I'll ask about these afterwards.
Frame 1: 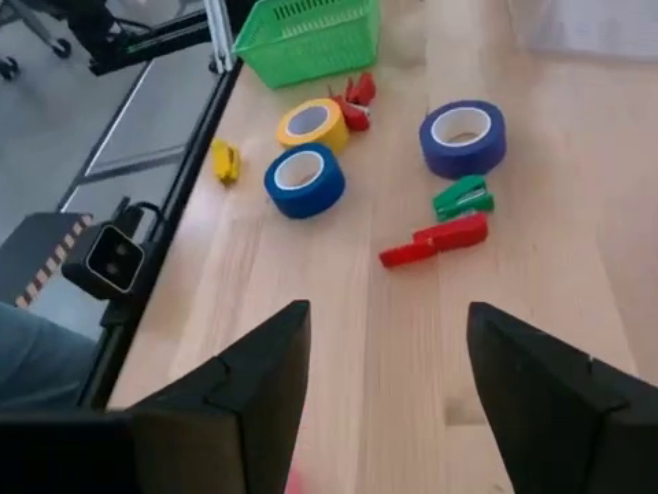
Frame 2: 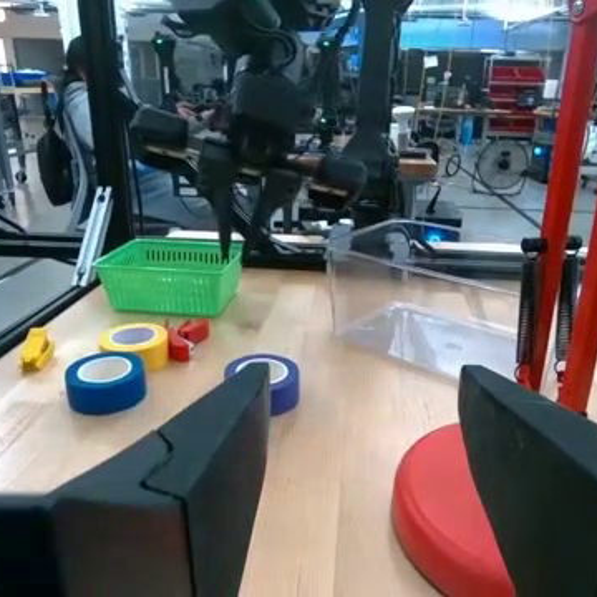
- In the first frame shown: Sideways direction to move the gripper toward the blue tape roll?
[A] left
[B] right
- [B]
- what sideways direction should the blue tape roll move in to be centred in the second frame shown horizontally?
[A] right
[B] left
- [A]
